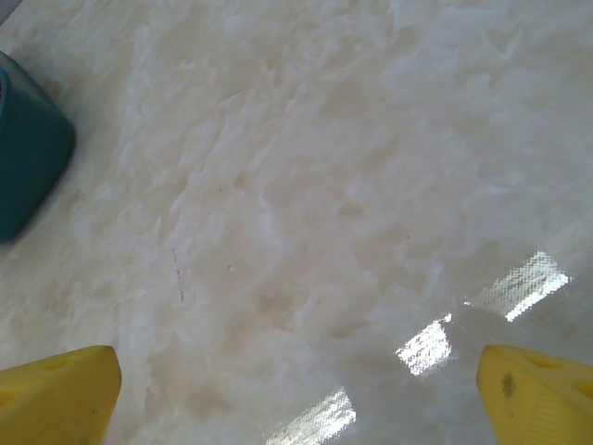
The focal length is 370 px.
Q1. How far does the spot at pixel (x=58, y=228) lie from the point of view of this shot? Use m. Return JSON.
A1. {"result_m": 0.308}

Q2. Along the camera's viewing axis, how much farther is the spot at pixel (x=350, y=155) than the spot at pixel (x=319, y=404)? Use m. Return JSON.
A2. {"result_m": 0.029}

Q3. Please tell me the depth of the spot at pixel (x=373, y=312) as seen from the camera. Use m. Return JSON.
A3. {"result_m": 0.182}

